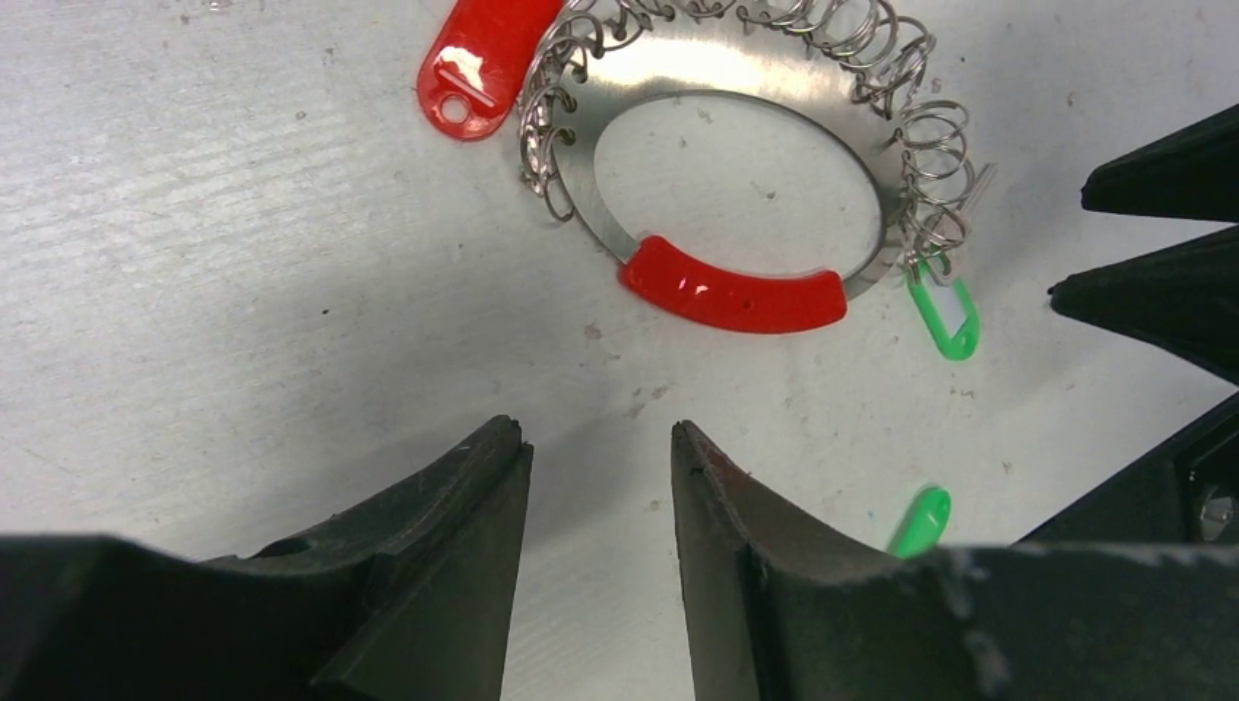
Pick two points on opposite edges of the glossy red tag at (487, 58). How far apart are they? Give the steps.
Actual span ≈ 2.2 cm
Opposite edges: (439, 35), (524, 77)
Span in the image = √((524 - 439)² + (77 - 35)²) = 95 px
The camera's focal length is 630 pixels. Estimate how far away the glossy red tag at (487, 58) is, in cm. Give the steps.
Distance = focal length · actual span / span in the image = 630 · 2.2 / 95 = 14.6 cm
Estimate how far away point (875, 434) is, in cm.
22.7
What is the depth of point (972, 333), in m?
0.24
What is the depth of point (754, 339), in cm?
19.9
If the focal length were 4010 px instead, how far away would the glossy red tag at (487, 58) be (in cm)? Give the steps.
Distance = focal length · actual span / span in the image = 4010 · 2.2 / 95 = 92.9 cm
